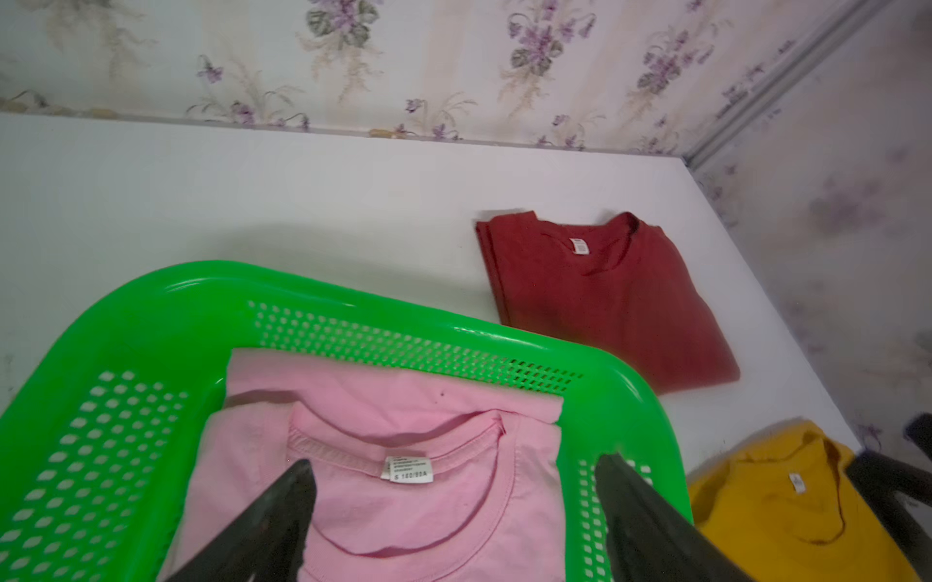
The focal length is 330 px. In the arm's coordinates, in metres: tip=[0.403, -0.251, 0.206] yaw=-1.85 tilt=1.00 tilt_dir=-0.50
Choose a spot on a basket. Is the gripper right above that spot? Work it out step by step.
Basket: at (102, 423)
Spot straight below the gripper: (388, 473)
Gap right in the picture ≈ -0.159 m
Gap up in the picture ≈ 0.023 m
Picture right, in the arm's axes = (cos(yaw), sin(yaw)) = (cos(-1.85), sin(-1.85)) = (-0.276, -0.961)
Picture up, in the arm's axes = (-sin(yaw), cos(yaw)) = (0.961, -0.276)
Move = gap right × picture right + gap up × picture up = -0.159 × (-0.276, -0.961) + 0.023 × (0.961, -0.276) = (0.066, 0.146) m
Target = tip + move = (0.403, -0.251) + (0.066, 0.146) = (0.469, -0.105) m
Length of the move = √(0.066² + 0.146²) = 0.160 m
Lined up (within 0.02 m)? 0.160 ≥ 0.02, so no
